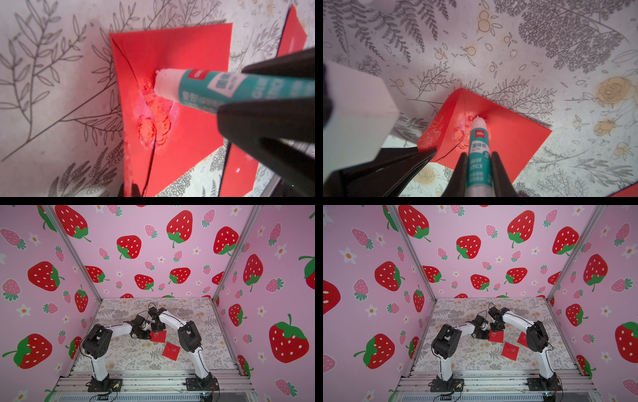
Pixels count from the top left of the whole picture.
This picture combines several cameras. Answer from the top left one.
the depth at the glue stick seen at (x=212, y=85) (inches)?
2.6in
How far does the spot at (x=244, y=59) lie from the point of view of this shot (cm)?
16.4cm
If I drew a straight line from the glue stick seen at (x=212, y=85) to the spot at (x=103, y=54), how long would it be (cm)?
5.2cm
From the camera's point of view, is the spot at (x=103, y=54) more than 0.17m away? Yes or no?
No
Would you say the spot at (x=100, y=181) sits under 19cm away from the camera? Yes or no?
Yes
